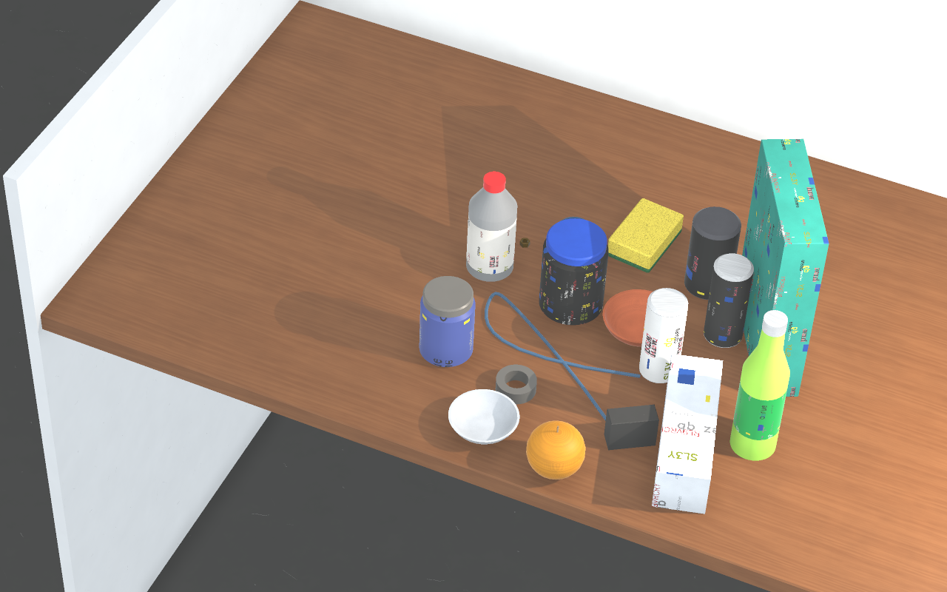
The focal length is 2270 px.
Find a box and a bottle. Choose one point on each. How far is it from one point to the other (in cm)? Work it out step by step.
Box: at (631, 427), depth ≈ 291.2 cm
Bottle: at (762, 392), depth ≈ 284.4 cm
Difference in the image plane ≈ 16.6 cm
Depth difference = 291.2 − 284.4 = 6.8 cm
Total distance = √(difference in the image plane² + depth difference²) = √(16.6² + 6.8²) = 17.9 cm
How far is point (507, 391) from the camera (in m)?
2.979
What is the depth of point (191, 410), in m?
3.703
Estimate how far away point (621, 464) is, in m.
2.922
